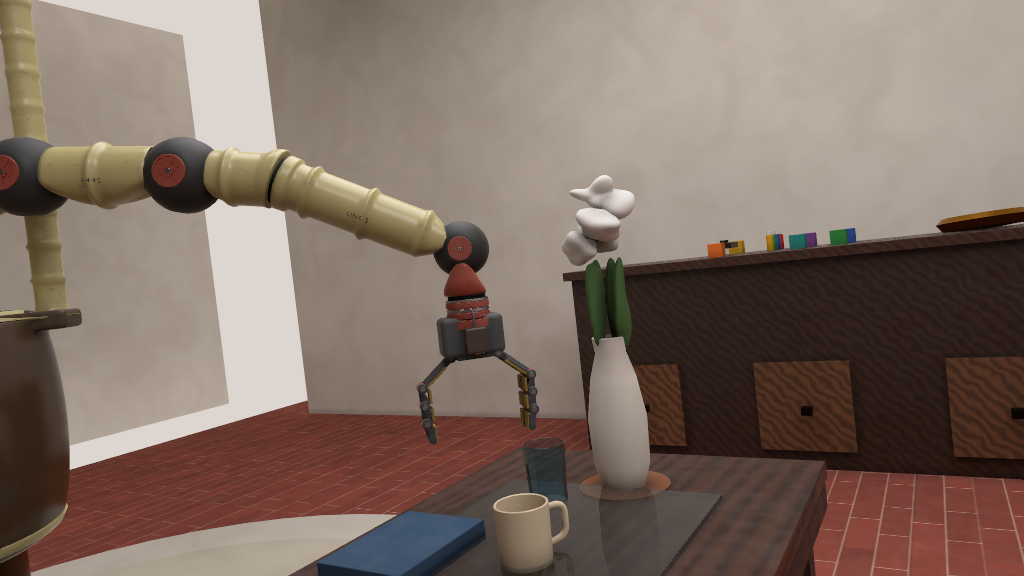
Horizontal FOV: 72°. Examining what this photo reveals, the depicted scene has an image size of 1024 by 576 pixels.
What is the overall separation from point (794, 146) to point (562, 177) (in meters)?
1.277

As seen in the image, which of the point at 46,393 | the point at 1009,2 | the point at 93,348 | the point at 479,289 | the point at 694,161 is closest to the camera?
the point at 479,289

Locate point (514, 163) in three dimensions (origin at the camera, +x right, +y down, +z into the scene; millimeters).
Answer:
(15, -756, 4271)

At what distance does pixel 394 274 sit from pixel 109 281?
8.009 ft

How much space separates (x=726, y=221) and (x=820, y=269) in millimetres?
933

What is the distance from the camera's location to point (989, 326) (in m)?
2.500

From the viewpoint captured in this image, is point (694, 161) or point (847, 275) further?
point (694, 161)

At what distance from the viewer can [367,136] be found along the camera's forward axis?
4.847m

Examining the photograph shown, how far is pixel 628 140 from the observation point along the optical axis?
3888mm

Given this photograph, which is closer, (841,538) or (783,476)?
(783,476)

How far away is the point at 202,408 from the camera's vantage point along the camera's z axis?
20.032 ft

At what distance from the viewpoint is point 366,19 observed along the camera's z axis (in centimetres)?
476.3

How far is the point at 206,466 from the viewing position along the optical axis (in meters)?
4.048

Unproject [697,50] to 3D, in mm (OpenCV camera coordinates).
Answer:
(964, -1234, 3655)

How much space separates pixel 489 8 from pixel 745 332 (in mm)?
2558

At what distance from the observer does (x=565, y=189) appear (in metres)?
4.111

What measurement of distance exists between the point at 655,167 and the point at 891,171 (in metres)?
1.136

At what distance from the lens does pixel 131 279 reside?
18.565 feet

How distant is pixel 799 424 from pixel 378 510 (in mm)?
1762

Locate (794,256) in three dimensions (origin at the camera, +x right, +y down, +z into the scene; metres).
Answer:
(1.120, -0.125, 2.789)

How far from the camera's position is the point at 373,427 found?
4603mm

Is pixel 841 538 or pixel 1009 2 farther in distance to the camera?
pixel 1009 2

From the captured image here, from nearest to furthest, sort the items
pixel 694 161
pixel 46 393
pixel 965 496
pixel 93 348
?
pixel 46 393, pixel 965 496, pixel 694 161, pixel 93 348
